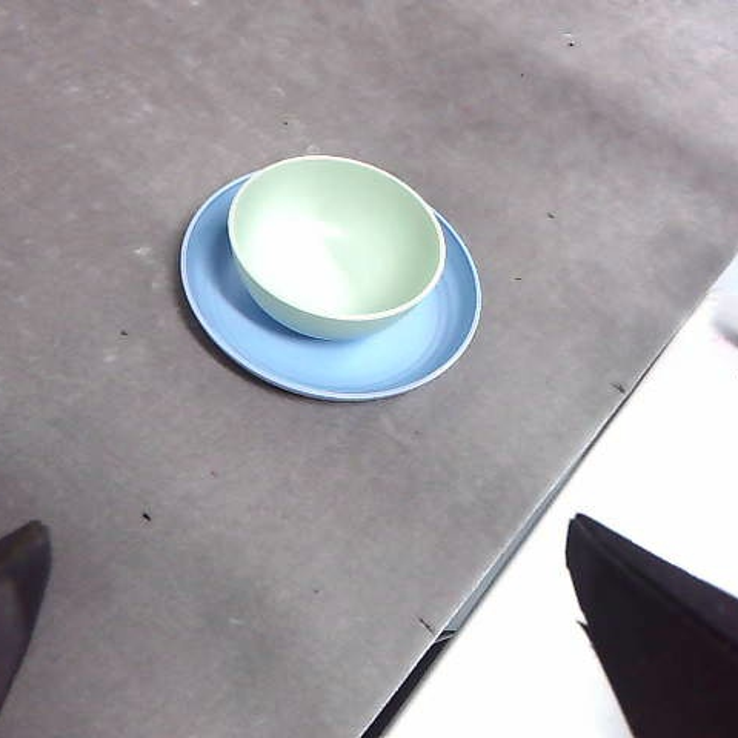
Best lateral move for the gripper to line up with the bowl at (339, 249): right.
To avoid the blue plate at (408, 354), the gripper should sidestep left.
